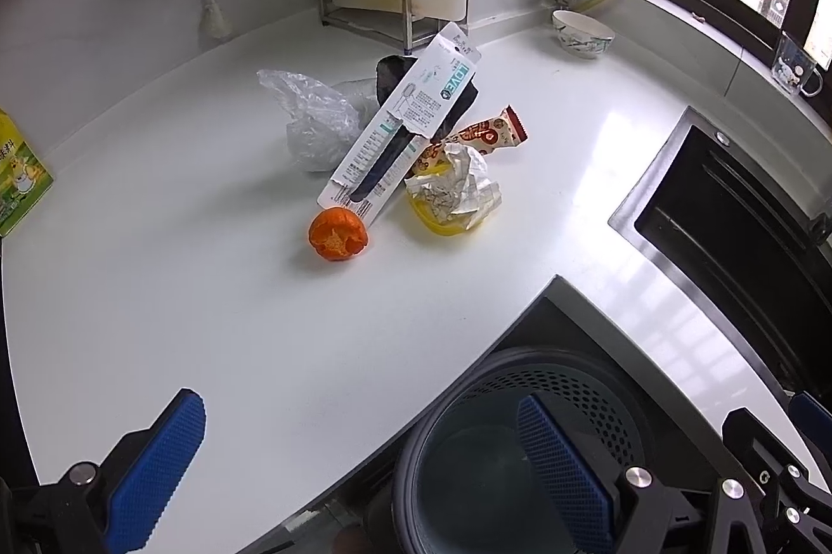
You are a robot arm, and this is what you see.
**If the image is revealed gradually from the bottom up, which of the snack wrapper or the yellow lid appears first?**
The yellow lid.

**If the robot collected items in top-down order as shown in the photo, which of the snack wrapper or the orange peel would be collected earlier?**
The snack wrapper.

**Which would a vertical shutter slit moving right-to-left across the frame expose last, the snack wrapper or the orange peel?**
The orange peel.

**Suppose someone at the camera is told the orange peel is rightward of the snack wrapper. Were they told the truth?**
No.

